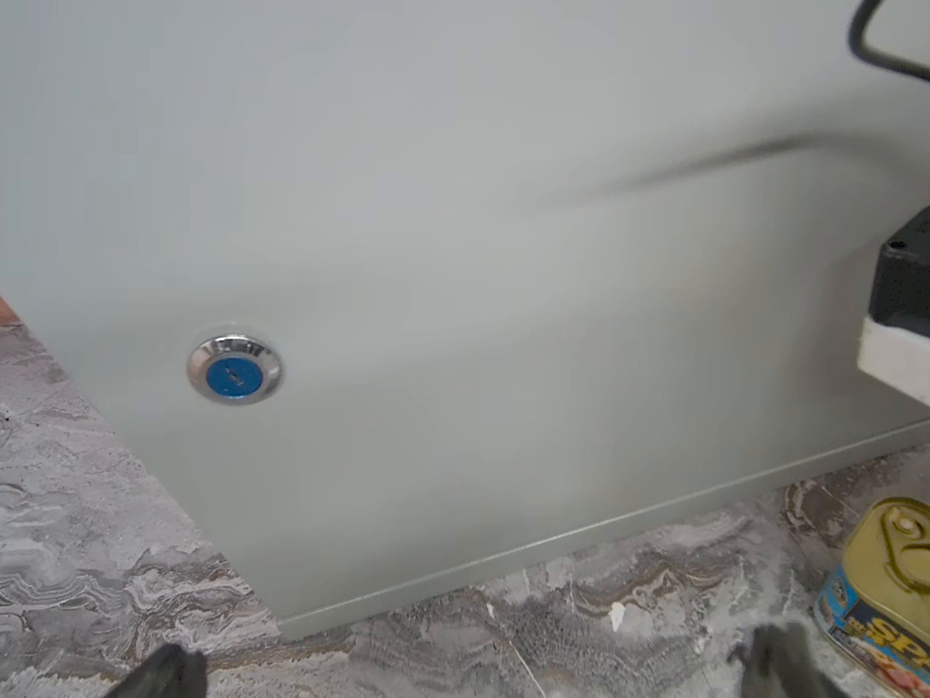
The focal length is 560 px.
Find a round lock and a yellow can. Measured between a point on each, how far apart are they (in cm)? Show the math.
Round lock: pixel (236, 369), depth ≈ 16.6 cm
Yellow can: pixel (926, 593), depth ≈ 21.7 cm
Gap in the image plane ≈ 26.2 cm
Depth gap = 21.7 - 16.6 = 5.1 cm
Straight-line distance = √(gap in the image plane² + depth gap²) = √(26.2² + 5.1²) = 26.7 cm
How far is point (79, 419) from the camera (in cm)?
41.4
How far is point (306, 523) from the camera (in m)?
0.228
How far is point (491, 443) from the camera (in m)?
0.223
